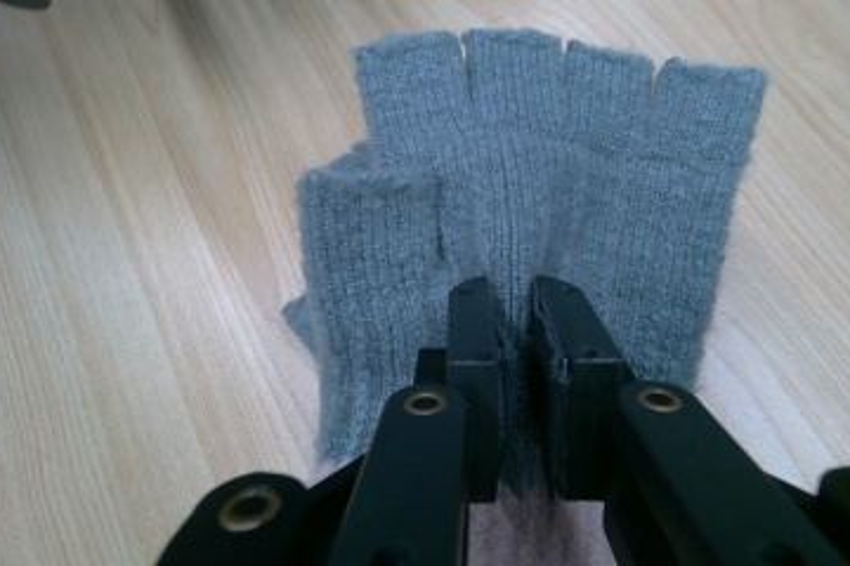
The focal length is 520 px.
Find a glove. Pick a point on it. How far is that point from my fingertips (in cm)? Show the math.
Where the fingertips would meet: pixel (509, 312), depth ~ 11.2 cm
Glove: pixel (537, 154), depth ~ 12.9 cm
Ahead = object depth - fingertip depth = 12.9 - 11.2 = 1.7 cm
Right of the fingertips ~ 0.8 cm
Down from the fingertips ~ -3.9 cm
Distance = sqrt(ahead**2 + right**2 + down**2) = sqrt(1.7**2 + 0.8**2 + (-3.9)**2) = 4.3 cm
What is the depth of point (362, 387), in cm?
12.2
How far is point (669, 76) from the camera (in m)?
0.144
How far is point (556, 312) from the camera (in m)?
0.090
